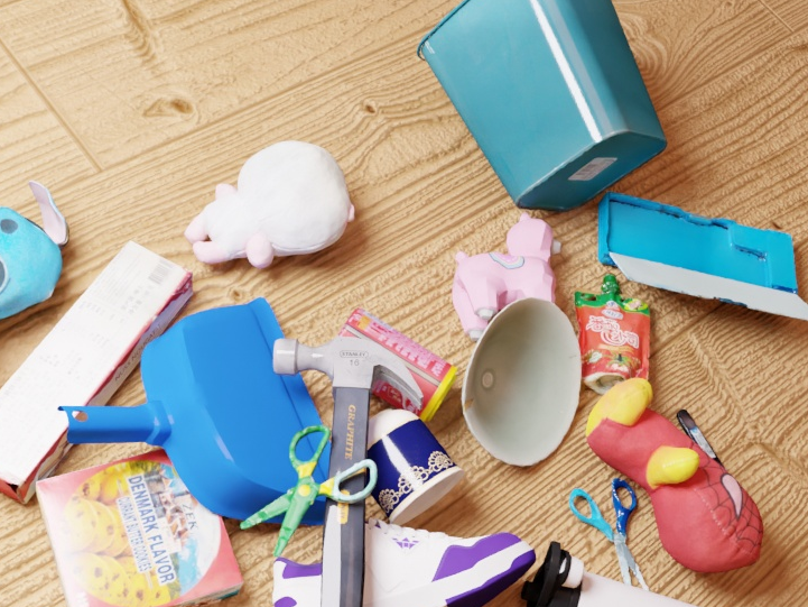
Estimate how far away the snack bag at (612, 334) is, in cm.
113.8
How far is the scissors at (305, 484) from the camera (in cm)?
86.6
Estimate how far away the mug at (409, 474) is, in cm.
98.3
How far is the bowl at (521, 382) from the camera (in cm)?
104.6
